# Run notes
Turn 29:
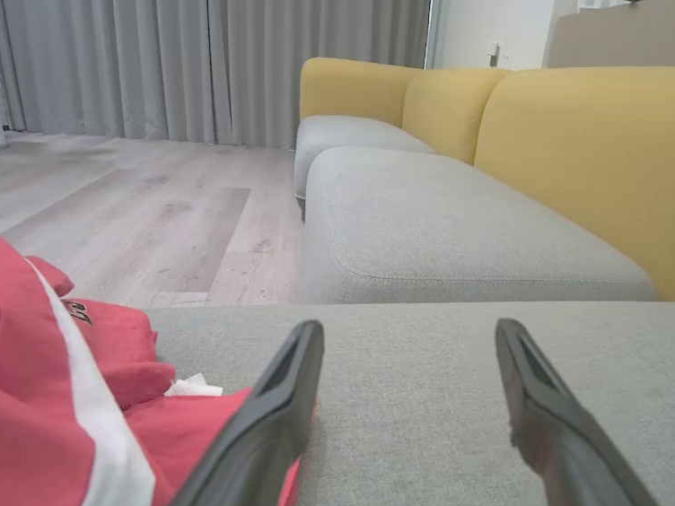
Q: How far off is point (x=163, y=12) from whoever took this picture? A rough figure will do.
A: 11 feet
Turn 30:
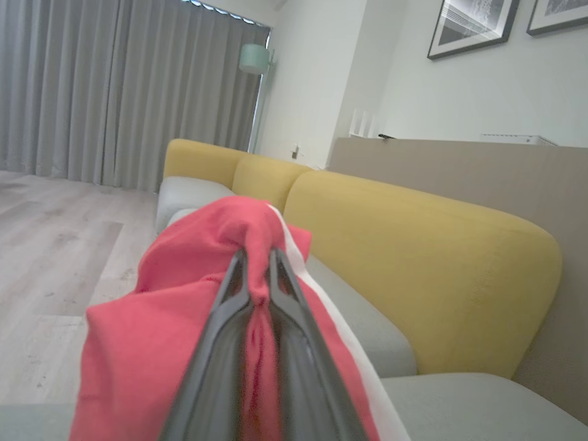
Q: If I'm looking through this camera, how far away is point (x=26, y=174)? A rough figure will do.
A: 9 feet
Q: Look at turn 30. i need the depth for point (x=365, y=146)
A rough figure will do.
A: 5 feet
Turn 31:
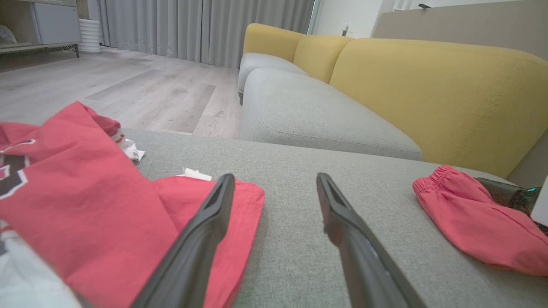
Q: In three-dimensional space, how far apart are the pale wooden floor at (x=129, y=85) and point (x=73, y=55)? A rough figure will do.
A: 4 feet
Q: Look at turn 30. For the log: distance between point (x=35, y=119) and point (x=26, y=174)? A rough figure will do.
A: 2 feet
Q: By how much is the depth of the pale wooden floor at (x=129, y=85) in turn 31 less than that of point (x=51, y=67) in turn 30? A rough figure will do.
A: 3 feet
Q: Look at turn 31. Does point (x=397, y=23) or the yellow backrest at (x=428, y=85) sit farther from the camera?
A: point (x=397, y=23)
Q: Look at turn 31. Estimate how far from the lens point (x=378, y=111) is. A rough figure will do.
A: 3 feet
